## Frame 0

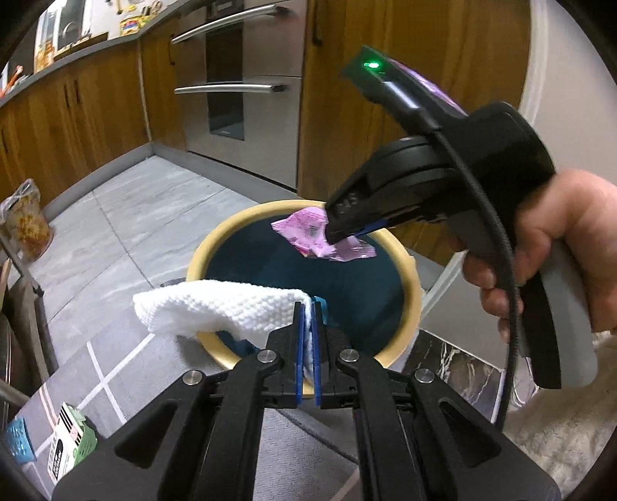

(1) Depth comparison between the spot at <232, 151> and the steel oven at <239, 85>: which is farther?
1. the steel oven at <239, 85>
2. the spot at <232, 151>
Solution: 2
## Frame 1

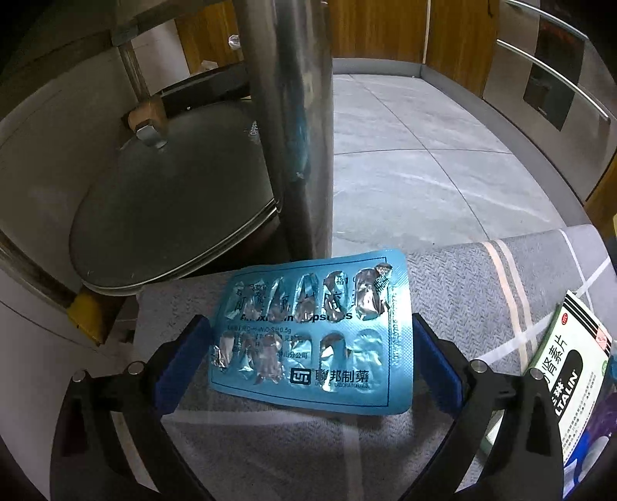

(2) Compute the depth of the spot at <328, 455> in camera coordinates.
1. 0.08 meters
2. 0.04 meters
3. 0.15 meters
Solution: 1
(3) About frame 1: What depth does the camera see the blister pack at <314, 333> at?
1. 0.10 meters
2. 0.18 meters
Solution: 1
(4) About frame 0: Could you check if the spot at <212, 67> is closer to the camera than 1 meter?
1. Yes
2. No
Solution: 1
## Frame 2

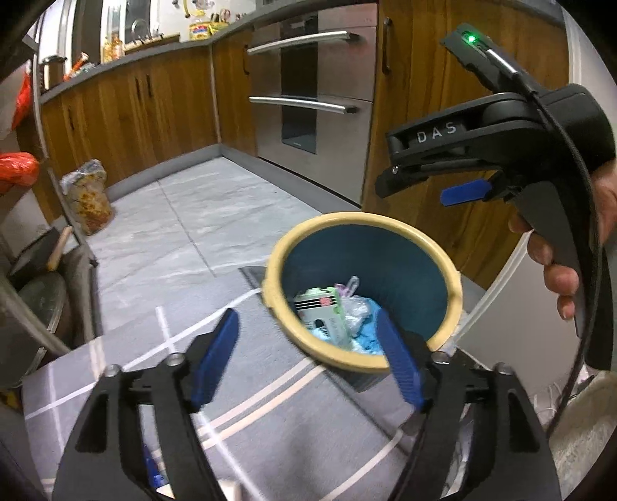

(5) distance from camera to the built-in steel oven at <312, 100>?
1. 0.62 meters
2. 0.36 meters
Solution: 1
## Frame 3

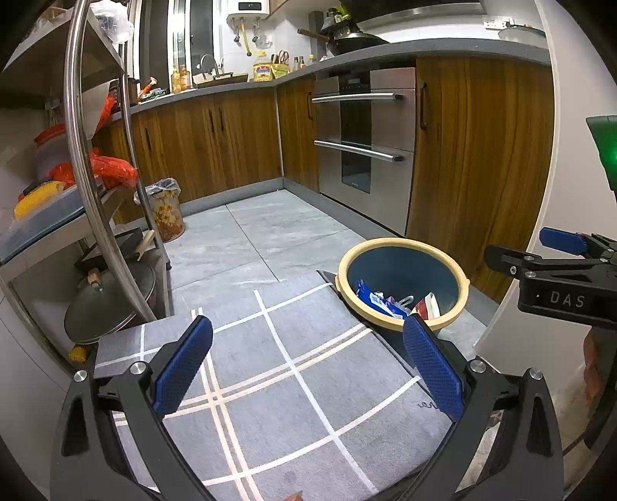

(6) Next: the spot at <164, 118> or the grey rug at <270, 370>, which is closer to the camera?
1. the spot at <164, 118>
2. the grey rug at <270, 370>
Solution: 2
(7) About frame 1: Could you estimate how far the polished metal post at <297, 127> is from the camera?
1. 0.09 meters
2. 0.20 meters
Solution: 1
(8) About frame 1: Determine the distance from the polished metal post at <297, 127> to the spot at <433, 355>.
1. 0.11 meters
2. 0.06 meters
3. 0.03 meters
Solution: 1
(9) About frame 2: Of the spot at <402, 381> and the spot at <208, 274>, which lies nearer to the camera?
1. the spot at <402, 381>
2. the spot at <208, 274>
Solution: 1
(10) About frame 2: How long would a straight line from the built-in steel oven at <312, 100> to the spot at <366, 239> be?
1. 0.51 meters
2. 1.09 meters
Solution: 1
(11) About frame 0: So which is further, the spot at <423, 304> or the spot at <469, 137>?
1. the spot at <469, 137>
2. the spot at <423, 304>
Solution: 2
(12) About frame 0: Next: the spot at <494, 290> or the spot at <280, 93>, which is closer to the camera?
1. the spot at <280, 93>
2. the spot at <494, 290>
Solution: 2
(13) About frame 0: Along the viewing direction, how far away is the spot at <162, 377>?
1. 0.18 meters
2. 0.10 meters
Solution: 1
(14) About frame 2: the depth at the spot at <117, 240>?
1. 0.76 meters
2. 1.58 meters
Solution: 1
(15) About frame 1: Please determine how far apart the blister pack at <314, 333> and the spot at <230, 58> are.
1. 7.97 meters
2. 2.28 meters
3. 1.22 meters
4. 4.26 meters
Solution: 3
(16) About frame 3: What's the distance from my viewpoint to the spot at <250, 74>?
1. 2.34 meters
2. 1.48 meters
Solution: 2
